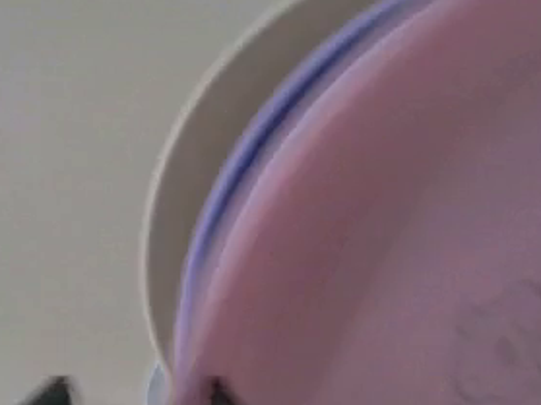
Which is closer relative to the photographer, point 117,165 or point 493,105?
point 493,105

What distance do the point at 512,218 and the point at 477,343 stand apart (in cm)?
3.0

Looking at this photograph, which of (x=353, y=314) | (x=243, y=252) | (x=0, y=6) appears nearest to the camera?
(x=243, y=252)

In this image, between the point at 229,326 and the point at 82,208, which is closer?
the point at 229,326

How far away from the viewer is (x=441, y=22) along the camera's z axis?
0.487ft

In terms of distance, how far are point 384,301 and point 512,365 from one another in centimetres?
4.1

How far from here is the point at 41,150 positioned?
38.5cm

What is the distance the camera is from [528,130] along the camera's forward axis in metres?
0.172

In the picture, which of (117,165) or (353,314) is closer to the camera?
(353,314)

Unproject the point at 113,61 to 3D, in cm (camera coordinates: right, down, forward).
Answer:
(-8.0, -7.2, 39.3)

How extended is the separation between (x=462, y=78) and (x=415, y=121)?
1.2 centimetres

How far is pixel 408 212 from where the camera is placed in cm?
16.7

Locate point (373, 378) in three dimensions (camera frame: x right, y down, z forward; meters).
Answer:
(0.023, 0.040, 0.173)

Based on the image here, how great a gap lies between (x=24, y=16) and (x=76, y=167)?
7.8 cm

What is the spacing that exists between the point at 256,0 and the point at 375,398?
0.949ft

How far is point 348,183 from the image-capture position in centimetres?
15.6

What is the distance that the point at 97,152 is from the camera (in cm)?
39.7

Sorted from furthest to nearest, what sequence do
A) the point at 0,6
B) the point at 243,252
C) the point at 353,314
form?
the point at 0,6 > the point at 353,314 > the point at 243,252

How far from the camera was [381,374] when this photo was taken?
0.569ft

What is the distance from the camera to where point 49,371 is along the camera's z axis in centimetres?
40.4

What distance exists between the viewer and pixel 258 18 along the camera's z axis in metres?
0.421

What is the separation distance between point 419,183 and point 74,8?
10.51 inches

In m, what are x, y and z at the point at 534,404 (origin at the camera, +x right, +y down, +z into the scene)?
(0.065, 0.050, 0.193)
